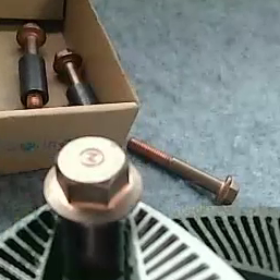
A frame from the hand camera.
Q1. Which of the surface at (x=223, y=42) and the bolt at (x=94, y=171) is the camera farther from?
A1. the surface at (x=223, y=42)

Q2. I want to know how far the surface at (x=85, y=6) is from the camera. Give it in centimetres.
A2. roughly 33.1 cm

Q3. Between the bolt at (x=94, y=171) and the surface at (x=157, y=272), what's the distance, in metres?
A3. roughly 0.025 m

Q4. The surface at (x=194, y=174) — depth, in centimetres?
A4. roughly 31.0 cm

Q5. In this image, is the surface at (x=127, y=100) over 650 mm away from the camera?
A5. no

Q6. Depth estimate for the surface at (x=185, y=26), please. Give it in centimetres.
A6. roughly 42.8 cm

